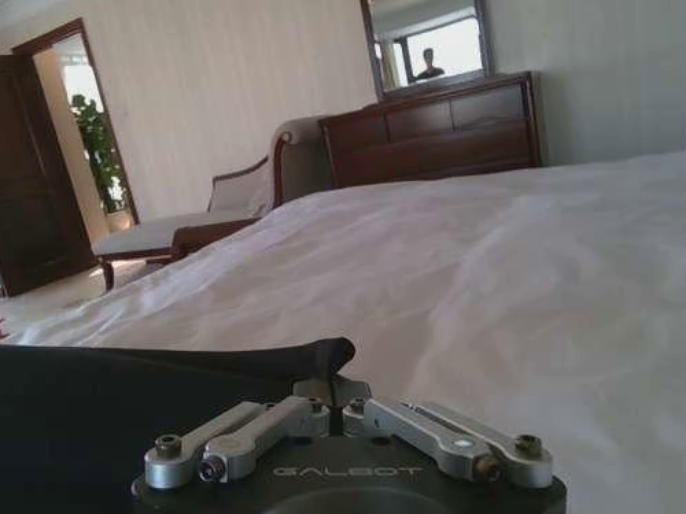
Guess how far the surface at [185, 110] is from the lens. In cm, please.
401.7 cm
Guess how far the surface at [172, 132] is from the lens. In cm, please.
413.0 cm
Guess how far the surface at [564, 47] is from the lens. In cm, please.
295.8 cm
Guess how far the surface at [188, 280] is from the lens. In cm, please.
86.2 cm
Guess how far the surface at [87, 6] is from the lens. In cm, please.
408.6 cm
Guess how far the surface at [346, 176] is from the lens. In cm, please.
313.9 cm
